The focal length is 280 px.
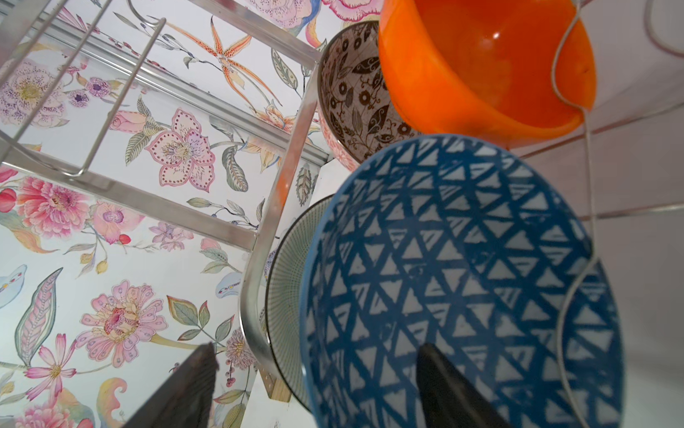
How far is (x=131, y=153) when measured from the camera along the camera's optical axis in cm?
54.8

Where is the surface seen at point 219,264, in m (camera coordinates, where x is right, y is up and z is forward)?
(-0.284, -0.106, 0.620)

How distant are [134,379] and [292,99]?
614 millimetres

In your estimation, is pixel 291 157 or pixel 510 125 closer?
pixel 510 125

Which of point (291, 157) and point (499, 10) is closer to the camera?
point (499, 10)

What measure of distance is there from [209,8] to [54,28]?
0.57 metres

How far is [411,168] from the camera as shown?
0.11 meters

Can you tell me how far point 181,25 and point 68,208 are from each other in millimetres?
396

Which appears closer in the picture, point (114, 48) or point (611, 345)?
point (611, 345)

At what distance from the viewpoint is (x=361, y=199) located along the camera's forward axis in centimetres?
10.5

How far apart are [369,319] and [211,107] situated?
2.065ft

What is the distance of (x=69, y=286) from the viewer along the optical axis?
49.3 centimetres

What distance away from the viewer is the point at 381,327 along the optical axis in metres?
0.13

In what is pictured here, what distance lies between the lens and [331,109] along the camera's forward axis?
21.2 cm

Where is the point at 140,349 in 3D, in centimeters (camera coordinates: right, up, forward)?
(-41.4, -25.9, 54.2)

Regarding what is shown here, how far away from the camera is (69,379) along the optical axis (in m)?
0.49

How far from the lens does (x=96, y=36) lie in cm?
50.0

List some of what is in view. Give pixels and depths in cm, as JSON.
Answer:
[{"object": "orange bowl", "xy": [486, 41], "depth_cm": 17.3}, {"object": "blue triangle bowl", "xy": [464, 266], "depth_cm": 14.2}]
